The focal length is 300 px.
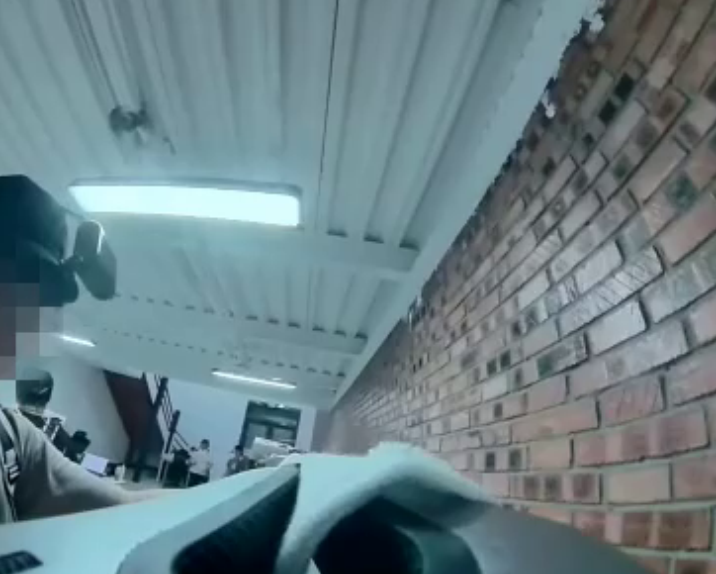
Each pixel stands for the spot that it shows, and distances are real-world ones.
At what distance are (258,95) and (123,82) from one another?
659mm

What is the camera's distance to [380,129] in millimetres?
1274

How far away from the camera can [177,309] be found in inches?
114.79

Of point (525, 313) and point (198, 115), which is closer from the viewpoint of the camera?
point (525, 313)

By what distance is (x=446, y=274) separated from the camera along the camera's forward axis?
1.217 meters

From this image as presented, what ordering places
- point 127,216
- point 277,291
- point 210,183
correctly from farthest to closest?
1. point 277,291
2. point 127,216
3. point 210,183

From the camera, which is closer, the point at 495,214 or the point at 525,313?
the point at 525,313

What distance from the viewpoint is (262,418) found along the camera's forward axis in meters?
5.529

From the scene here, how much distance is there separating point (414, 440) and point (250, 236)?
143.0 cm

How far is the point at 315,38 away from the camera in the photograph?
3.140 ft

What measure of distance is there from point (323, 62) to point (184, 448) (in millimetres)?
7519

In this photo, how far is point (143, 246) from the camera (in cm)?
203.0

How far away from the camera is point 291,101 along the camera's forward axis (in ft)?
3.835

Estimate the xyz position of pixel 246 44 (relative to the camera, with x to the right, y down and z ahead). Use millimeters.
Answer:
(-388, -956, 955)

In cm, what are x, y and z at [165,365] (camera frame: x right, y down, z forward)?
(-291.3, 116.6, 385.6)

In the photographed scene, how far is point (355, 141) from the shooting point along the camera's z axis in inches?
52.29

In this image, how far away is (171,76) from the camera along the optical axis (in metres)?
1.019

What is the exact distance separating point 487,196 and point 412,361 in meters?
0.794

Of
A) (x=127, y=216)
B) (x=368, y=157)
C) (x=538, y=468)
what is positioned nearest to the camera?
(x=538, y=468)

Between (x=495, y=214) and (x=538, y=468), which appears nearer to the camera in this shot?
(x=538, y=468)

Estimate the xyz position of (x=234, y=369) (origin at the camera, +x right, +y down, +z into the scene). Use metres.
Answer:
(-1.779, 1.190, 3.988)

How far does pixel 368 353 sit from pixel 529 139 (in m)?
2.024

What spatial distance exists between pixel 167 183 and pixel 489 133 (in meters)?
1.229
